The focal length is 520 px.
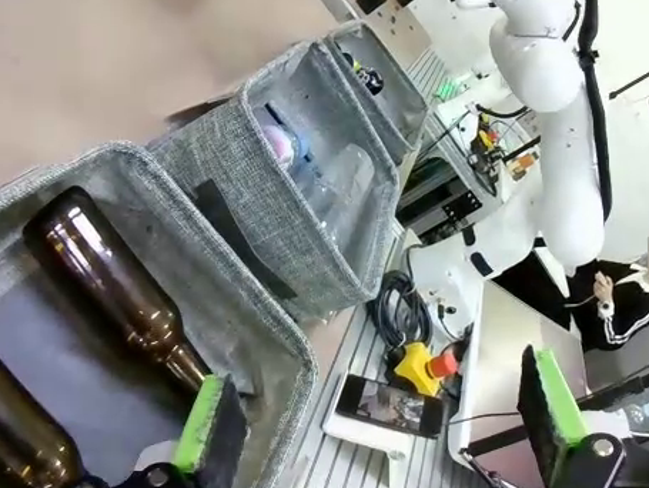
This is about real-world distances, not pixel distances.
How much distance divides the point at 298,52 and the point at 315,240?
23.0cm

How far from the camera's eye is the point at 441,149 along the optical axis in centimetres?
198.1

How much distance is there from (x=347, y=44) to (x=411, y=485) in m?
0.80

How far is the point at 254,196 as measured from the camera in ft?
1.33

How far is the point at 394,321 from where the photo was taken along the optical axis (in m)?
0.90

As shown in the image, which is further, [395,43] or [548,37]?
[395,43]

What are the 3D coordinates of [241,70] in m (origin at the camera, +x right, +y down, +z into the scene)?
(-0.110, -0.227, 0.649)

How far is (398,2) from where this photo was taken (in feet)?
7.85

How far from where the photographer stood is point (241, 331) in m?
0.39

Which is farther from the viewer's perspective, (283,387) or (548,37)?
(548,37)

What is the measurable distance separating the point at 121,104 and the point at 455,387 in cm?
80.7

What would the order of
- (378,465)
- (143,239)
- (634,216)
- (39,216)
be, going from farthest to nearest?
(634,216), (378,465), (143,239), (39,216)

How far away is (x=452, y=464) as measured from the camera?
85.7 cm

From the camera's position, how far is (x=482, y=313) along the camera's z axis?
116.8 centimetres

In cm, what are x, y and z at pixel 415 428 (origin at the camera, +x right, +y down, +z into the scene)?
(12.2, 25.1, 66.4)

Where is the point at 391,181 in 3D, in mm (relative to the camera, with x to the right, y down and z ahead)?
(87, -81, 668)

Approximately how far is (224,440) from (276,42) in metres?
0.74

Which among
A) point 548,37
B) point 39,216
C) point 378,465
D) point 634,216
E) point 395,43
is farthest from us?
point 634,216

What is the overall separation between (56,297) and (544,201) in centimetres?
78.5

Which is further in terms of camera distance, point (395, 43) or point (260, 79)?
point (395, 43)

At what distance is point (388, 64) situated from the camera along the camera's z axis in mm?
961

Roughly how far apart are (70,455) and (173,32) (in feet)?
1.60

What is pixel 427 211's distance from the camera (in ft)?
7.21
